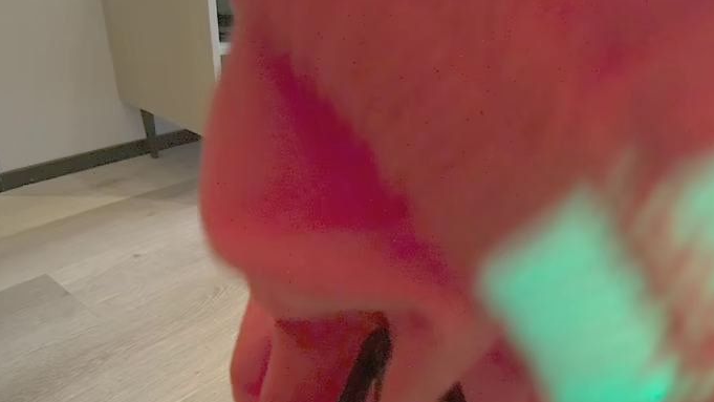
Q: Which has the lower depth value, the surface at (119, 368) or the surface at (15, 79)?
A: The surface at (119, 368)
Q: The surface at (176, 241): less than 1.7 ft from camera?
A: No
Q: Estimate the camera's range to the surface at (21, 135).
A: 4.2 ft
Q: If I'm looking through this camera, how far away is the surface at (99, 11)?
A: 4.3 ft
